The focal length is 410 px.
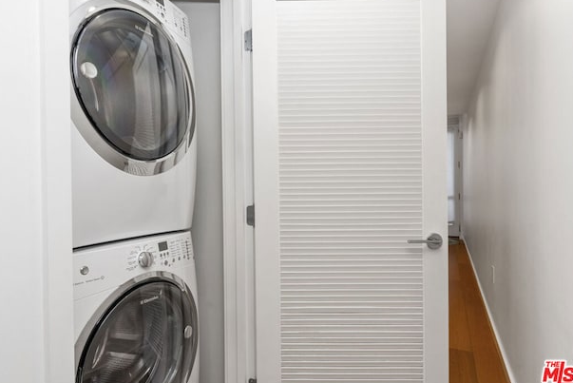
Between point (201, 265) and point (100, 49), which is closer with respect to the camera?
point (100, 49)

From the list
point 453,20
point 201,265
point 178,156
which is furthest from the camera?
point 453,20

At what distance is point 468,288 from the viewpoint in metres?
4.05

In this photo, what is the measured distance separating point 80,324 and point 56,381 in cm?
22

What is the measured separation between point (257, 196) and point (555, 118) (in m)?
1.15

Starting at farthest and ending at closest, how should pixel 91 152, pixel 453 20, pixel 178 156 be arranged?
pixel 453 20, pixel 178 156, pixel 91 152

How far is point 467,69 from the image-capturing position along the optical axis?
4.03m

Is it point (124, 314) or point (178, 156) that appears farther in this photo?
point (178, 156)

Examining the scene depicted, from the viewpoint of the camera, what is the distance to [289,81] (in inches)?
68.4

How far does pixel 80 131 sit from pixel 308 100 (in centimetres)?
94

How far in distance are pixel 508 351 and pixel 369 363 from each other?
1096 mm

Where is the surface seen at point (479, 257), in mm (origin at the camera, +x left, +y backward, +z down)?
(-1943, -4183, 661)

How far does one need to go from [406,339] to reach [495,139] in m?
1.85

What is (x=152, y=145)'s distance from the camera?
4.50ft

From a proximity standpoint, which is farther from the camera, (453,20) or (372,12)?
(453,20)

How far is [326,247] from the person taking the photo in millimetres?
1752

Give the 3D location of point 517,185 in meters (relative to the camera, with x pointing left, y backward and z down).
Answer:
(-1.17, -2.11, -0.03)

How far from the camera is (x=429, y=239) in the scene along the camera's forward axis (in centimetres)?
170

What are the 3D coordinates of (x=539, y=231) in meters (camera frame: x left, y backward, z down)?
(-1.03, -1.69, 0.16)

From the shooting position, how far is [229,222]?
182cm

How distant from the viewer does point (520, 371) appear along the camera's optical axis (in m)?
2.04

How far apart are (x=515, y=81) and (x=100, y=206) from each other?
81.8 inches

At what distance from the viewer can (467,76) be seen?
14.1 ft
